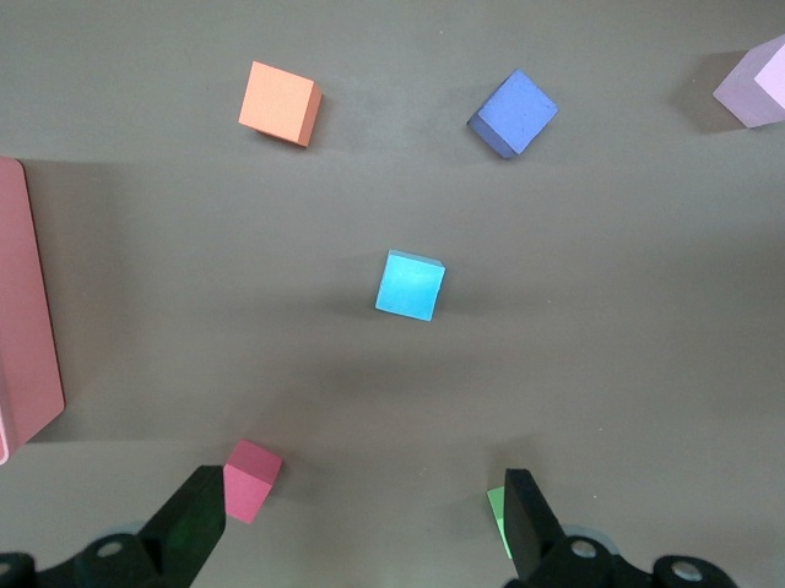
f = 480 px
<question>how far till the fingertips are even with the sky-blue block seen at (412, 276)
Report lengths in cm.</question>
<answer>Roughly 34.0 centimetres.</answer>
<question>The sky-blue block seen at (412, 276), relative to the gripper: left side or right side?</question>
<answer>From what I can see, right.</answer>
